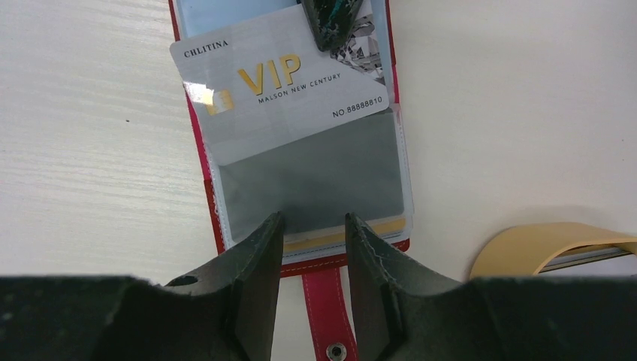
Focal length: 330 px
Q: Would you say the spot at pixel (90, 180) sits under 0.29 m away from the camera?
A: yes
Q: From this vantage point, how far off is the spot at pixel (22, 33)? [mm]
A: It's roughly 139 mm from the lens.
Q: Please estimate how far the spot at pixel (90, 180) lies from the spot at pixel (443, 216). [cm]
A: That's roughly 18.5 cm.
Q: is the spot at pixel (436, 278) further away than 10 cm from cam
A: no
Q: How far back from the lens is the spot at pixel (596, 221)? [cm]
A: It's roughly 21.0 cm from the lens.
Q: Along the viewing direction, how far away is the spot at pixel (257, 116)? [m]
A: Roughly 0.142 m.
